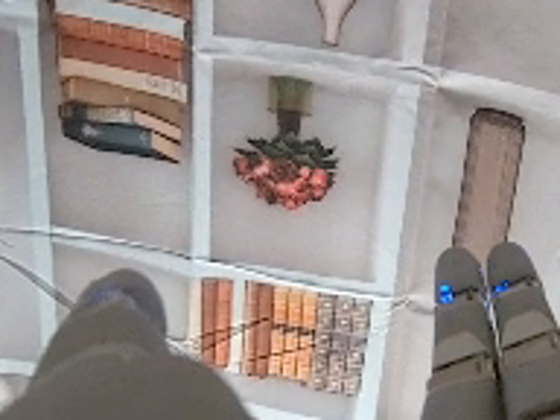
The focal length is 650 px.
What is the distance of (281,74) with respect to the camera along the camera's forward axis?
593mm

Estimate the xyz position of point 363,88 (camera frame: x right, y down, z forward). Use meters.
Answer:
(0.079, -0.099, 0.584)

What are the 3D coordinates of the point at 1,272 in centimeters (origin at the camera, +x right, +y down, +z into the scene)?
(-28.1, 6.3, 72.6)

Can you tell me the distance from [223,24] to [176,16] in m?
0.040

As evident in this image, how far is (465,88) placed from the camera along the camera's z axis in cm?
56.0

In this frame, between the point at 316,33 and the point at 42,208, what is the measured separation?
32.1 cm

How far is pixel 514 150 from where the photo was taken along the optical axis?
21.70 inches

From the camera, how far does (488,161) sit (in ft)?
1.852

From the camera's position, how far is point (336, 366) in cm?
66.7

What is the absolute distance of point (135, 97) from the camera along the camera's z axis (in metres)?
0.628

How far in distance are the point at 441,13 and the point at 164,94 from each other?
0.257m

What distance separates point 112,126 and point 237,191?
0.128 metres

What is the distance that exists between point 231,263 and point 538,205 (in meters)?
0.300

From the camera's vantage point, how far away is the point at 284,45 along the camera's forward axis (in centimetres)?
58.3

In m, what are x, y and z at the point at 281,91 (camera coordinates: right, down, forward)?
(0.006, -0.097, 0.597)

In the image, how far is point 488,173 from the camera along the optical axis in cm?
56.7

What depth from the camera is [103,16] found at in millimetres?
614
